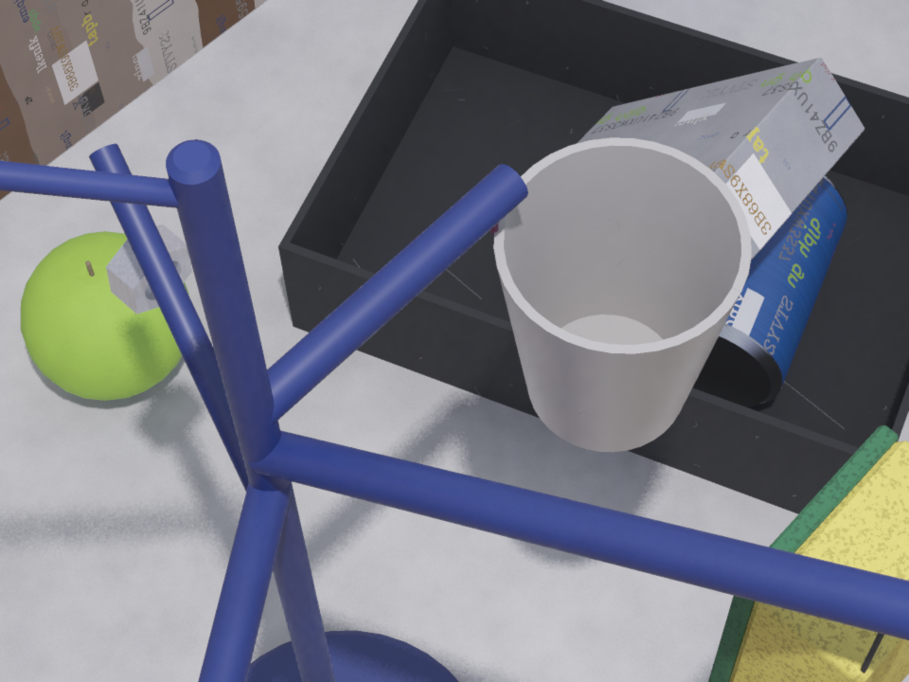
- distance from the cup @ 619,282 to pixel 623,159: 6.1 cm.
- estimated depth of pixel 434,670: 83.6 cm.
- estimated 3D distance, pixel 478,70 to pixel 706,55: 13.7 cm.
- depth to the cup @ 619,282: 63.4 cm.
- far object pixel 164,44 vs pixel 511,47: Pixel 164,44.
- lens-to-pixel 478,70 distance: 102.0 cm.
- depth of pixel 623,159: 58.7 cm.
